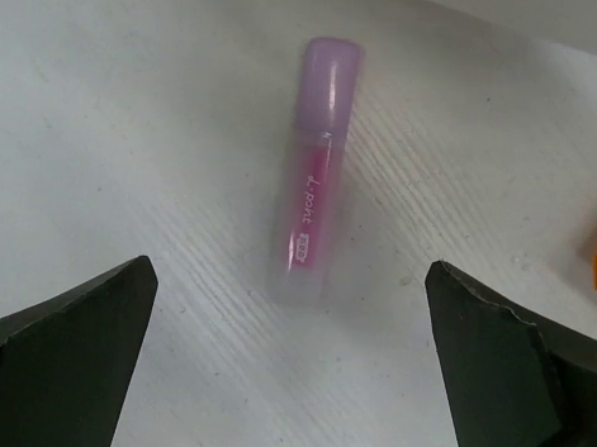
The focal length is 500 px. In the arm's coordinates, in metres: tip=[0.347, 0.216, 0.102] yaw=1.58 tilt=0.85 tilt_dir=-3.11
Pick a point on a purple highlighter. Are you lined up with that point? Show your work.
Purple highlighter: pixel (331, 63)
Spot straight below the gripper: (300, 249)
Error right in the picture ~ 0.014 m
Error up in the picture ~ 0.080 m
Picture right, in the arm's axes = (cos(yaw), sin(yaw)) = (cos(1.58), sin(1.58)) = (-0.009, 1.000)
Picture up, in the arm's axes = (-sin(yaw), cos(yaw)) = (-1.000, -0.009)
Move = error right * picture right + error up * picture up = 0.014 * (-0.009, 1.000) + 0.080 * (-1.000, -0.009) = (-0.080, 0.013) m
New position = tip + move = (0.347, 0.216) + (-0.080, 0.013) = (0.267, 0.229) m
Length of the move = sqrt((-0.080)**2 + 0.013**2) = 0.081 m
Lined up (within 0.02 m)? 0.081 >= 0.02, so no
